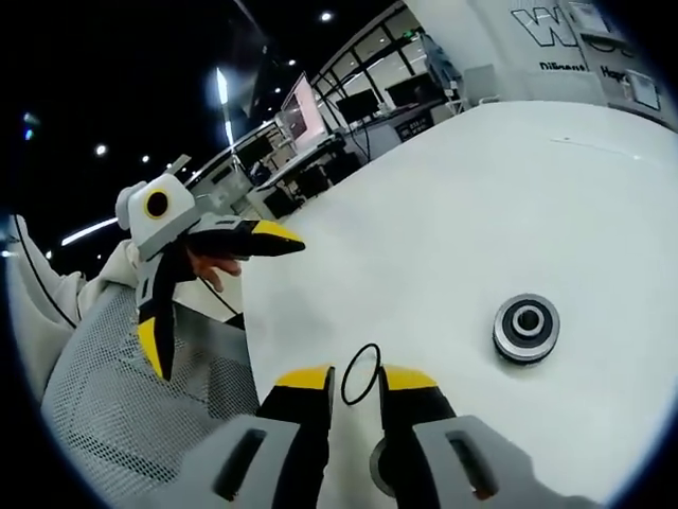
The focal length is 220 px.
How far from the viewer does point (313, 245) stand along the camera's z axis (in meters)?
0.344

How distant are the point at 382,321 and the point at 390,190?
0.260m

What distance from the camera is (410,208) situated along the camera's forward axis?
11.16 inches

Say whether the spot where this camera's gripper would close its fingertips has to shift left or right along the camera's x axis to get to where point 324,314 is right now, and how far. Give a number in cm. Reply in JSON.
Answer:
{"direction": "left", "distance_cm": 2.9}

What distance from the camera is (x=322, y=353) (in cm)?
17.4

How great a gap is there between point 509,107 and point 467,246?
0.798 metres

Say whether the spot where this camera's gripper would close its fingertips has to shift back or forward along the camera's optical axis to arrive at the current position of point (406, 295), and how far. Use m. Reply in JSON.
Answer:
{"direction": "forward", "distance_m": 0.053}

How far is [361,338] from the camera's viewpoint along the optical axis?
166mm

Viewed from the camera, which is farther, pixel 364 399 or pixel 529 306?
pixel 364 399

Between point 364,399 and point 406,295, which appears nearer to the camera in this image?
point 364,399

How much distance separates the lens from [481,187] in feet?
0.781

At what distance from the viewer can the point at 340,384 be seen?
0.143m

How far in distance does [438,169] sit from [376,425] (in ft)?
1.222

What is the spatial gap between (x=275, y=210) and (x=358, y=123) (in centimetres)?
205.0

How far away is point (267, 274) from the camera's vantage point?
35.2cm

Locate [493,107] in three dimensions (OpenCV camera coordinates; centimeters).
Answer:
(55.5, -59.4, 58.7)

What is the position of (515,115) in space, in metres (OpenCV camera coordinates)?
(0.489, -0.431, 0.421)

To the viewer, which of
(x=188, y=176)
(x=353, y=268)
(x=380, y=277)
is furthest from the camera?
(x=188, y=176)

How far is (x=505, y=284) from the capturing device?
0.436 feet

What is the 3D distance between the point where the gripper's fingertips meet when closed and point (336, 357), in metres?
0.043

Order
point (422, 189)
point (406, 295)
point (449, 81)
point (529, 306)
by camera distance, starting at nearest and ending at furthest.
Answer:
point (529, 306) < point (406, 295) < point (422, 189) < point (449, 81)

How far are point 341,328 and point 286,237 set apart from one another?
0.089 meters

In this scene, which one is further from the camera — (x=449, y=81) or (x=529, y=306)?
(x=449, y=81)

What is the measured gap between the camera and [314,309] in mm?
224

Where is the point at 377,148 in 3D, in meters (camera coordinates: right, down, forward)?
(0.281, -1.154, 2.117)

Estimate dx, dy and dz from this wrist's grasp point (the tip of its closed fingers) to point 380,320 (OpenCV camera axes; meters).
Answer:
(0.020, -0.014, 0.046)

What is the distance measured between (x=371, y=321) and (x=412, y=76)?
358.4 centimetres
